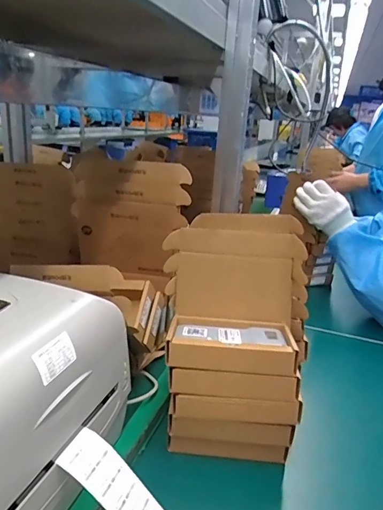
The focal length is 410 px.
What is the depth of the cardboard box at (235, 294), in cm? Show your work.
Edge pixels: (168, 283), (306, 298)
Actual span ≈ 15.3 cm
Span in the image = √((306 - 168)² + (298 - 283)²) = 139 px
Depth = focal length · actual span / span in the image = 410 · 15.3 / 139 = 45.1 cm
